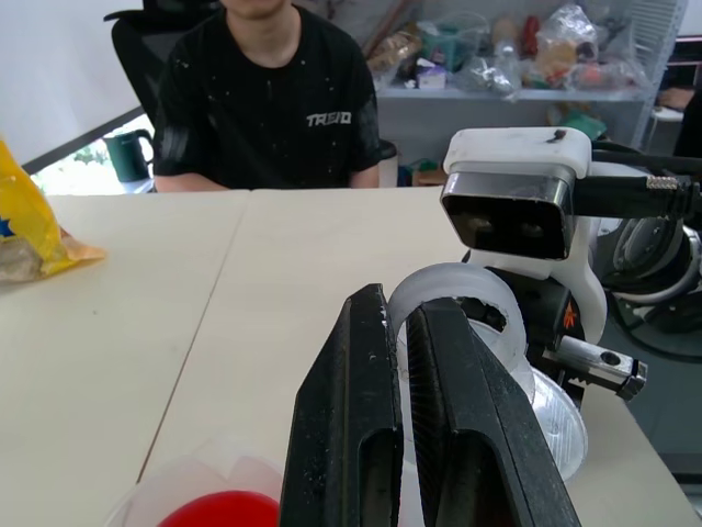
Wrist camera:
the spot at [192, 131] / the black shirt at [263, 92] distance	6.4 inches
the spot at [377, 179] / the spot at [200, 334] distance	27.4 inches
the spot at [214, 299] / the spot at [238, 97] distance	21.3 inches
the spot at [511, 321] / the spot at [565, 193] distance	2.2 inches
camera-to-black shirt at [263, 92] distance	33.3 inches
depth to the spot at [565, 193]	5.3 inches
